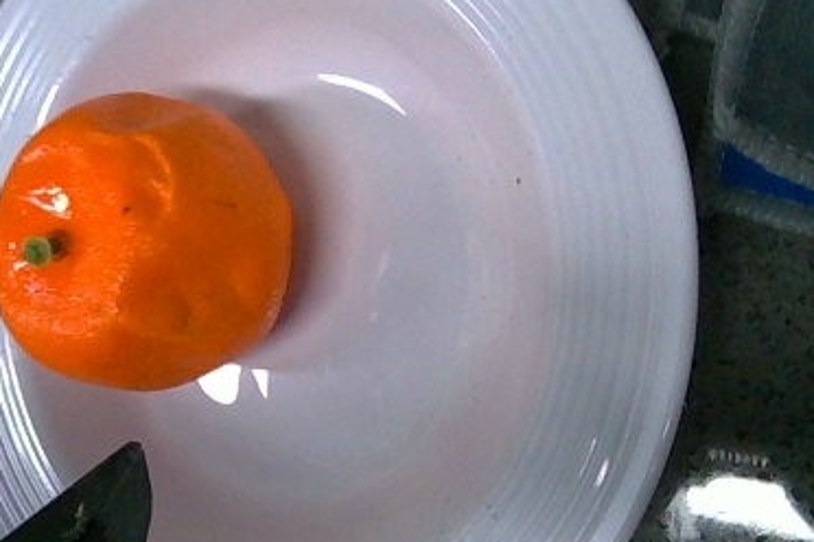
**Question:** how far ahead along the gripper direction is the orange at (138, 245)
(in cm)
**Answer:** 8.9 cm

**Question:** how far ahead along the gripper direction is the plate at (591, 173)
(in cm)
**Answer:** 8.2 cm

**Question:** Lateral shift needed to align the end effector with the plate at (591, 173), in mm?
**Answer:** right: 26 mm

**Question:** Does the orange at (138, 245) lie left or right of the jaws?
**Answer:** left

